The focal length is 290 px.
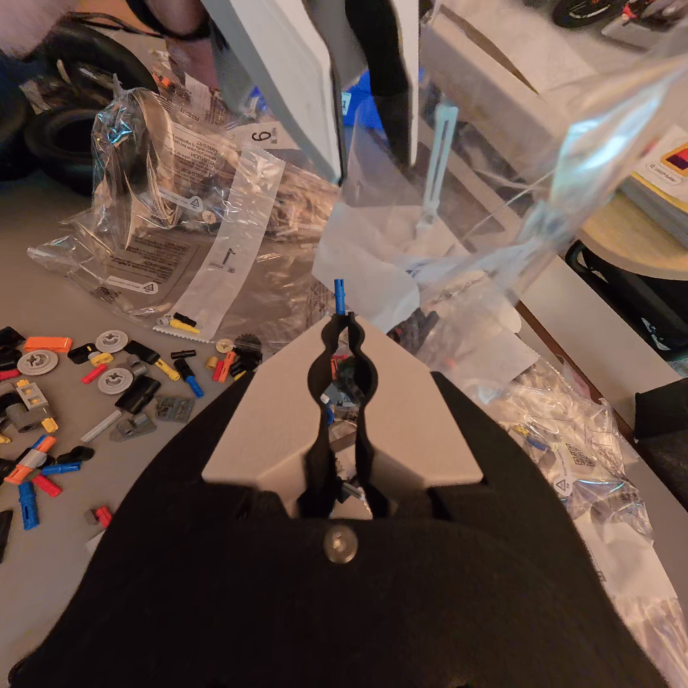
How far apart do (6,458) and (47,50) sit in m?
0.395

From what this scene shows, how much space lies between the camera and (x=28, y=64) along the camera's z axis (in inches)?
10.63

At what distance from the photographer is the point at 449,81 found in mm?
219

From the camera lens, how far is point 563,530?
55 mm

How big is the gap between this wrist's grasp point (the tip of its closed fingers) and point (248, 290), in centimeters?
14.2

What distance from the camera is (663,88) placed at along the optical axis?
0.140 meters

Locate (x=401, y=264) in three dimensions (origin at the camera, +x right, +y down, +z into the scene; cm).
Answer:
(2.3, -3.2, 11.7)

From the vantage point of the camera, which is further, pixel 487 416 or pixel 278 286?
pixel 278 286

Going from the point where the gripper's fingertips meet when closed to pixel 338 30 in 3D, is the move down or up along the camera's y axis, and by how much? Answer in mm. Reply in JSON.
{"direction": "up", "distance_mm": 99}

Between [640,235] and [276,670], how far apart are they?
20.9cm

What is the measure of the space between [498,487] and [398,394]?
1.32 inches

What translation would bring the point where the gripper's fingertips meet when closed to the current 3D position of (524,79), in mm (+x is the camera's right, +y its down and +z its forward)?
(108, -145, 21)

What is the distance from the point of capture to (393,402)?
0.273 feet

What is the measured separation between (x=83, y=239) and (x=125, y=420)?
0.476 feet

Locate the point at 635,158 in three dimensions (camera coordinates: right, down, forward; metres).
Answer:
(0.140, -0.089, 0.139)

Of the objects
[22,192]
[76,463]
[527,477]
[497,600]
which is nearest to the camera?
[497,600]

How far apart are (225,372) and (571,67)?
0.284m

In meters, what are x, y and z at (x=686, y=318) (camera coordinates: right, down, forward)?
(0.989, -0.075, 0.834)

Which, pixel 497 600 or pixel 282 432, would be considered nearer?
pixel 497 600

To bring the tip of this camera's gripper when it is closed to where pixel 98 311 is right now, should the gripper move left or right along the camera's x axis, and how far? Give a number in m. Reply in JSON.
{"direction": "left", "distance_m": 0.185}

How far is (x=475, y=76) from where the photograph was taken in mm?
189

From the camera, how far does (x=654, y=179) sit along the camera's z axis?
132 mm

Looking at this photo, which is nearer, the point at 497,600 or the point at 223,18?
the point at 497,600

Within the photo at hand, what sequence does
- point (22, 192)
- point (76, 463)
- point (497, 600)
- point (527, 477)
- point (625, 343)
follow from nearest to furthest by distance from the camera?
point (497, 600)
point (527, 477)
point (76, 463)
point (22, 192)
point (625, 343)

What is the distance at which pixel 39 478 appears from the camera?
0.157 m

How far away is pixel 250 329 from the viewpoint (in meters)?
0.239

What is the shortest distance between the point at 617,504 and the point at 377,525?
0.259 meters
